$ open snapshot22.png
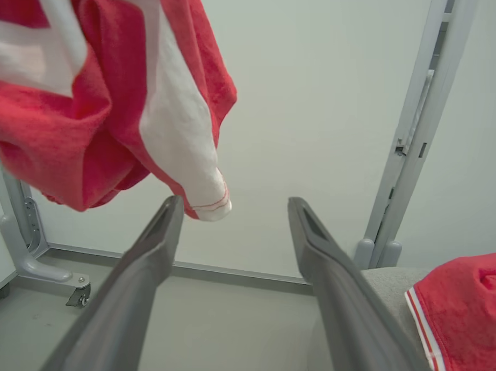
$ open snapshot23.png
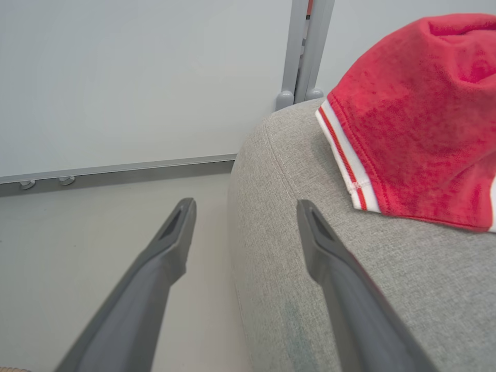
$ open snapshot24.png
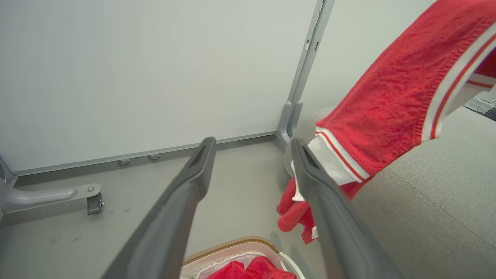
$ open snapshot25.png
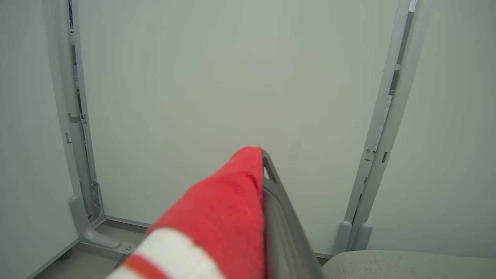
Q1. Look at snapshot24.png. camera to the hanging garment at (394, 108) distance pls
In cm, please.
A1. 19.0 cm

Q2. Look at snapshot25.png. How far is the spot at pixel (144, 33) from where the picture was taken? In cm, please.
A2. 56.0 cm

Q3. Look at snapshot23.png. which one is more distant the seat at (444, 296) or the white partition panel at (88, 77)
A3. The white partition panel

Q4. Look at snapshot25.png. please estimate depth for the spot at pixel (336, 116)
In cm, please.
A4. 56.6 cm

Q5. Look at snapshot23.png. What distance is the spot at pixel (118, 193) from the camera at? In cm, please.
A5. 63.0 cm

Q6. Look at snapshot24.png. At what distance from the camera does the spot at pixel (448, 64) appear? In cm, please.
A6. 15.8 cm

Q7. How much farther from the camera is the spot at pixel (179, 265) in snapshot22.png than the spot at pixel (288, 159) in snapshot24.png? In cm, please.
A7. 14.0 cm

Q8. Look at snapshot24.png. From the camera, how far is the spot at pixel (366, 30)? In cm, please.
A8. 82.2 cm

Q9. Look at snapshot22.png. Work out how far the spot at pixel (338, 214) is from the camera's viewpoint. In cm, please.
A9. 67.7 cm

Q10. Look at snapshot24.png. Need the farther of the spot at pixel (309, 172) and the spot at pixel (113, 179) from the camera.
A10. The spot at pixel (113, 179)

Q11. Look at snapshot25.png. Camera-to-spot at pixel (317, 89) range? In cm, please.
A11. 55.2 cm

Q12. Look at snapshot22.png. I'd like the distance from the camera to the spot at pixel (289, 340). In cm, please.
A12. 66.2 cm

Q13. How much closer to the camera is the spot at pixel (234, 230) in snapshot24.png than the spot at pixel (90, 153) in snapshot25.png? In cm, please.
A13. 14.1 cm

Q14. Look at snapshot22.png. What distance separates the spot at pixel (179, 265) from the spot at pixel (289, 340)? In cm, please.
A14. 35.6 cm

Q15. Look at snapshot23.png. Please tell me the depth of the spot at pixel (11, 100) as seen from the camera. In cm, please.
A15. 44.3 cm

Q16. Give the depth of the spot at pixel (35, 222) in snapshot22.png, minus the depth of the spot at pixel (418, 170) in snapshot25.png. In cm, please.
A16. 17.2 cm

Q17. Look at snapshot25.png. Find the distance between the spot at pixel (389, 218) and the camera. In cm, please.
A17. 61.5 cm

